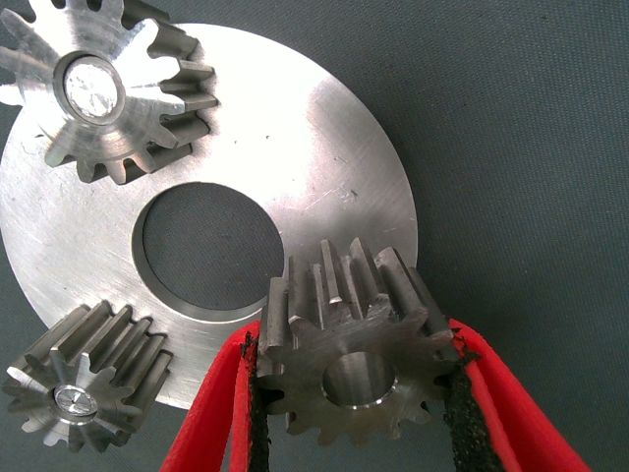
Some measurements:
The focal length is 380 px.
The image puts the smaller gear at 354,359 at a depth of 3.3 in.
The plate at 324,147 has a depth from the camera of 4.6 in.
The distance of the plate at 324,147 from the smaller gear at 354,359 is about 2.5 in.
The true width of the smaller gear at 354,359 is 1.5 in.
